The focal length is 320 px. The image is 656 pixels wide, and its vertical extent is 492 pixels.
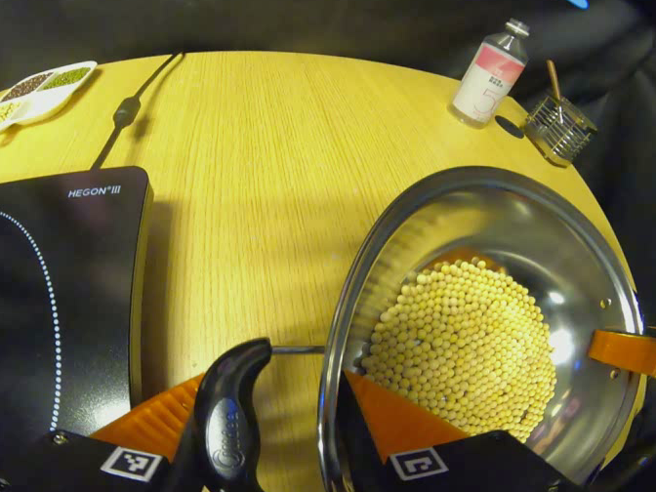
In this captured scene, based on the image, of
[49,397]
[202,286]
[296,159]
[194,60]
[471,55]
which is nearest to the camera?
[49,397]

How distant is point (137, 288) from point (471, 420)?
20.7 centimetres

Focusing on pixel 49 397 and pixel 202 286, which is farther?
pixel 202 286

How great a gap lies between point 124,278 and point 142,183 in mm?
65

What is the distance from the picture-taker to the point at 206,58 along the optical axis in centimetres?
31.0

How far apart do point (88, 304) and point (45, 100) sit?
0.318m

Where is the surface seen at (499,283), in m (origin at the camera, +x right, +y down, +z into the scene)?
(0.128, 0.030, 0.206)

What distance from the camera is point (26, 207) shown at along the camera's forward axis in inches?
4.57

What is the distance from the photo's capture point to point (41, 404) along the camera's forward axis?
7.4 centimetres

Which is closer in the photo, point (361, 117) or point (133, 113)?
point (133, 113)

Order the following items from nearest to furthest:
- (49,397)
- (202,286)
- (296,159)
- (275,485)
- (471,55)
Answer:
(49,397) < (275,485) < (202,286) < (296,159) < (471,55)

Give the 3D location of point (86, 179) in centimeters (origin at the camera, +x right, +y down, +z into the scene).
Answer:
(-13.7, -4.5, 13.7)

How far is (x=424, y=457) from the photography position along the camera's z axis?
0.212 feet

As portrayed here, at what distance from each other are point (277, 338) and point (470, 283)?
5.34 inches

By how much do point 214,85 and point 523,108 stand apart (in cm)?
53.4

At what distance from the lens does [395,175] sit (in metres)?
0.256

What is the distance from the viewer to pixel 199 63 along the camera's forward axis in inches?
11.81

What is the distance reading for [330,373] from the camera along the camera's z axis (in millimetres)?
107

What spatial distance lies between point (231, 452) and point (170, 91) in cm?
34.8

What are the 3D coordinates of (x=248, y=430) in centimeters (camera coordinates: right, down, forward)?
(-2.4, 7.2, 8.7)

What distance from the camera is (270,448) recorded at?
130mm

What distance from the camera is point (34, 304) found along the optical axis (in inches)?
3.75

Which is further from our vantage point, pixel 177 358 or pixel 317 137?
pixel 317 137
